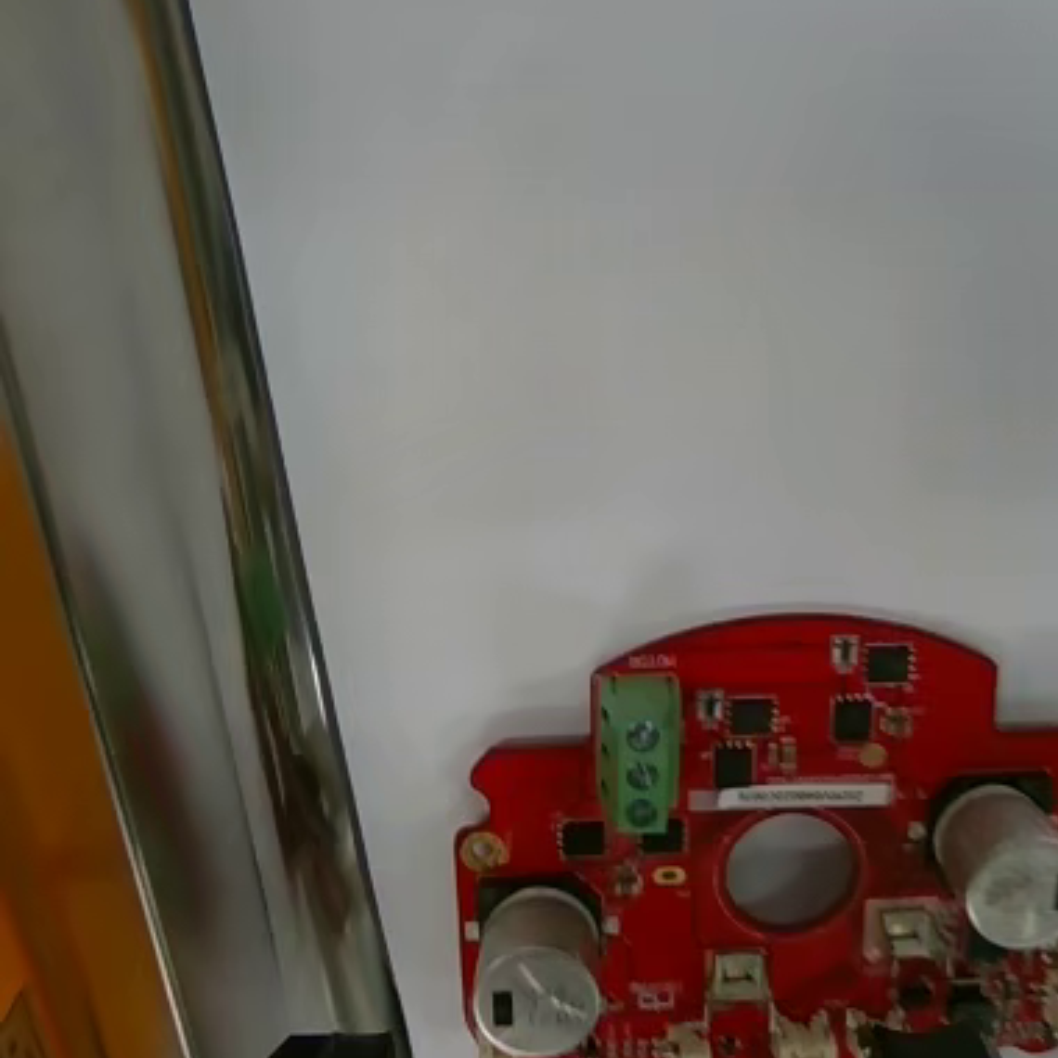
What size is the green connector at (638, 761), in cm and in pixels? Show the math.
Actual size ≈ 2.2 cm
Endpoints: (638, 675), (638, 833)
Size in the image = 833 − 675 = 158 px
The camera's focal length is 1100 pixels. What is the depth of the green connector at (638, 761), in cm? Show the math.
Depth = focal length × actual size ÷ size in the image = 1100 × 2.2 ÷ 158 = 15.3 cm
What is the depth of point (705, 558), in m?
0.139
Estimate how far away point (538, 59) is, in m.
0.115
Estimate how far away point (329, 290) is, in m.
0.123
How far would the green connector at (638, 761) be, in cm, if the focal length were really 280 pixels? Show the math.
Depth = focal length × actual size ÷ size in the image = 280 × 2.2 ÷ 158 = 3.9 cm
